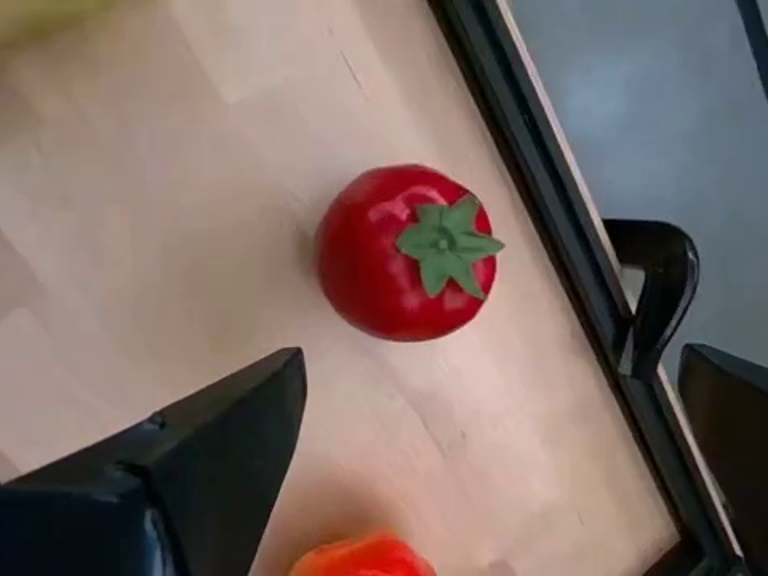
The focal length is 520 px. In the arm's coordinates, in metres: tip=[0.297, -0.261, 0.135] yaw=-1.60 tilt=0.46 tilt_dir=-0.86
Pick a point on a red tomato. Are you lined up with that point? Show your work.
Red tomato: at (402, 253)
Spot straight below the gripper: (385, 326)
Error right in the image ≈ 0.004 m
Error up in the image ≈ 0.026 m
Image right, in the arm's axes = (cos(yaw), sin(yaw)) = (cos(-1.60), sin(-1.60)) = (-0.029, -1.000)
Image up, in the arm's axes = (-sin(yaw), cos(yaw)) = (1.000, -0.029)
Move = error right × image right + error up × image up = 0.004 × (-0.029, -1.000) + 0.026 × (1.000, -0.029) = (0.026, -0.005) m
Goal = tip + move = (0.297, -0.261) + (0.026, -0.005) = (0.323, -0.266) m
Length of the move = √(0.026² + (-0.005)²) = 0.026 m
Lined up (within 0.02 m)? 0.026 ≥ 0.02, so no
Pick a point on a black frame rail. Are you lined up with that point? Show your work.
Black frame rail: at (567, 240)
Spot straight below the gripper: (385, 326)
Error right in the image ≈ 0.102 m
Error up in the image ≈ 0.034 m
Image right, in the arm's axes = (cos(yaw), sin(yaw)) = (cos(-1.60), sin(-1.60)) = (-0.029, -1.000)
Image up, in the arm's axes = (-sin(yaw), cos(yaw)) = (1.000, -0.029)
Move = error right × image right + error up × image up = 0.102 × (-0.029, -1.000) + 0.034 × (1.000, -0.029) = (0.031, -0.103) m
Goal = tip + move = (0.297, -0.261) + (0.031, -0.103) = (0.328, -0.364) m
Length of the move = √(0.031² + (-0.103)²) = 0.108 m
Lined up (within 0.02 m)? 0.108 ≥ 0.02, so no
